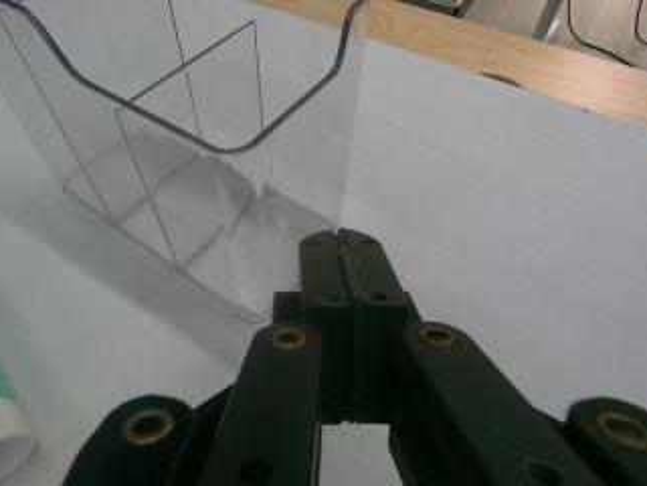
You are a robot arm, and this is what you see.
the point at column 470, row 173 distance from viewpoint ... 219 mm.
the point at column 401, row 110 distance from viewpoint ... 246 mm.
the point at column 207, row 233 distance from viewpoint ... 138 mm.
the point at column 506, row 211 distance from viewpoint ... 205 mm.
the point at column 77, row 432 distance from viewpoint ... 140 mm.
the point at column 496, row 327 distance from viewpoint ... 170 mm.
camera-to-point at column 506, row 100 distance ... 254 mm.
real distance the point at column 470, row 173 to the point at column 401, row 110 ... 56 mm.
